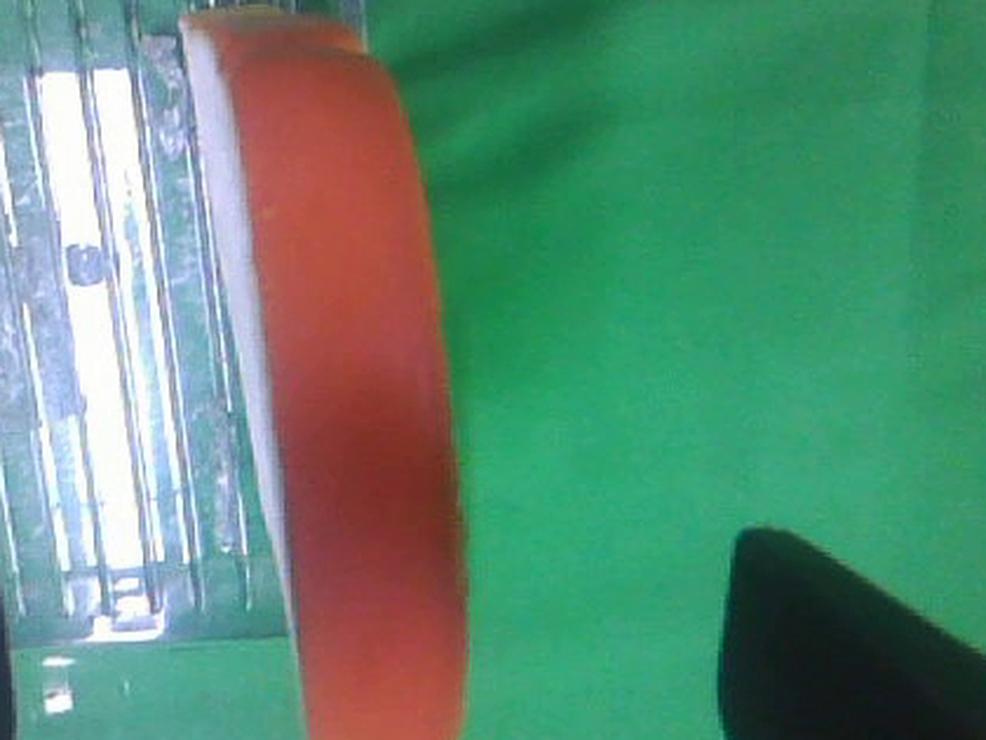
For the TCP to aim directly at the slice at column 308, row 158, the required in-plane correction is 0.00 m to the left and 0.04 m up.
